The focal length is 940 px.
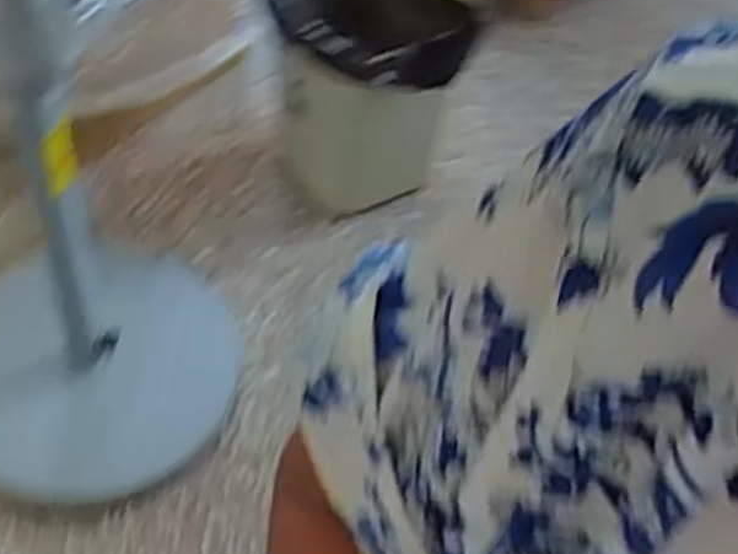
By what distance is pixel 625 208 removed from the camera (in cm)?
22.2

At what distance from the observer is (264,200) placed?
4.066ft

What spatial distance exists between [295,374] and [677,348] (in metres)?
0.897

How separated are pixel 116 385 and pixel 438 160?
1.890 feet

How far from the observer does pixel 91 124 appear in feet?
3.962

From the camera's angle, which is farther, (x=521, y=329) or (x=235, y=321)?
(x=235, y=321)

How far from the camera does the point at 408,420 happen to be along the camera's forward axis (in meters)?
0.313

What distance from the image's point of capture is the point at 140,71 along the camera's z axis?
3.998 feet

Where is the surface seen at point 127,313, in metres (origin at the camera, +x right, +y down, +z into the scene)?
(-0.271, 0.042, 1.032)

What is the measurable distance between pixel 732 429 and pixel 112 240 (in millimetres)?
974

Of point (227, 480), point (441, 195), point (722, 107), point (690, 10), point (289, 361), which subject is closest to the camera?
point (722, 107)

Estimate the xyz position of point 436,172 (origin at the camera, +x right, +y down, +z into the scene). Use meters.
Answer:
(0.091, -0.145, 1.328)

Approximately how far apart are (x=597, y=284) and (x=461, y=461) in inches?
3.38

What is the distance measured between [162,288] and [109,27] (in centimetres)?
34.8

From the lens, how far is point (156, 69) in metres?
1.235

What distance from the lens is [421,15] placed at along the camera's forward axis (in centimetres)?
112.4

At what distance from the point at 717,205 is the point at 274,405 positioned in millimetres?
874

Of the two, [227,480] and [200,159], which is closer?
[227,480]

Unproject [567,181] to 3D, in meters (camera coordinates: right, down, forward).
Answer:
(0.046, -0.023, 0.230)

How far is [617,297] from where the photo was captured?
0.221 metres

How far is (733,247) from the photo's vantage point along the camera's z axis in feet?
0.672

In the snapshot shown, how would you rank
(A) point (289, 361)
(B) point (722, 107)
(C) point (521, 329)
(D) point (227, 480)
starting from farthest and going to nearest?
1. (A) point (289, 361)
2. (D) point (227, 480)
3. (C) point (521, 329)
4. (B) point (722, 107)

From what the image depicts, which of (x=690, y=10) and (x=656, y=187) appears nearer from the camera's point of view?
(x=656, y=187)
